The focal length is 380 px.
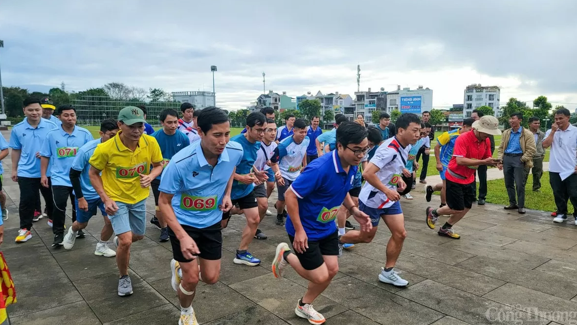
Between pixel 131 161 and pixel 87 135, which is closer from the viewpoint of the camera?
pixel 131 161

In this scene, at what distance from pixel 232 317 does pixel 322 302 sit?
91 cm

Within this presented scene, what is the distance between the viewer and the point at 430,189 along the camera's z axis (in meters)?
7.97

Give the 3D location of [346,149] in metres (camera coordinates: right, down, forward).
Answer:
(0.48, -0.11, 3.13)

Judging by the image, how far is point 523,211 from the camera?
7760mm

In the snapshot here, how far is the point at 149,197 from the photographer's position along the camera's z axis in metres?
9.34

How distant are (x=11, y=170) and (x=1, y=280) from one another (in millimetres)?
14229

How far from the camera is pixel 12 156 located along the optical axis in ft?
21.1

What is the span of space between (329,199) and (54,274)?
361 centimetres

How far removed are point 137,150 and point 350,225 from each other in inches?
160

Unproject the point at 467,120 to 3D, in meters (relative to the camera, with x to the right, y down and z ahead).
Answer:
(3.88, -0.91, 8.21)

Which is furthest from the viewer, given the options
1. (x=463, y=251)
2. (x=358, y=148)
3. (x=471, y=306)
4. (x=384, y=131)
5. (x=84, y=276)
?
(x=384, y=131)

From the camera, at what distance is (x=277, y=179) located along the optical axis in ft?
17.8

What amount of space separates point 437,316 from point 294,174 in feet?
12.9

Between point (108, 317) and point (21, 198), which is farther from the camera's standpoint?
point (21, 198)

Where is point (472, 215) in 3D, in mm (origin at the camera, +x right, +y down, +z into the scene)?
(3730, 1076, 7663)

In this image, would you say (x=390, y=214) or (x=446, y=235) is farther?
(x=446, y=235)

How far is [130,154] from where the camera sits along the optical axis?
4093 mm

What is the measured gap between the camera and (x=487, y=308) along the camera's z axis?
3.67m

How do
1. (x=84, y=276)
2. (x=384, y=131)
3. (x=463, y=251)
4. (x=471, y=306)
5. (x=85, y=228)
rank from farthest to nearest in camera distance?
(x=384, y=131) > (x=85, y=228) > (x=463, y=251) > (x=84, y=276) > (x=471, y=306)

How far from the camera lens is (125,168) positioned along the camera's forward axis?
4101 millimetres

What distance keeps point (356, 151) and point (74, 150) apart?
4.66 meters

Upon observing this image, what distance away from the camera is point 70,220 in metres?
7.25
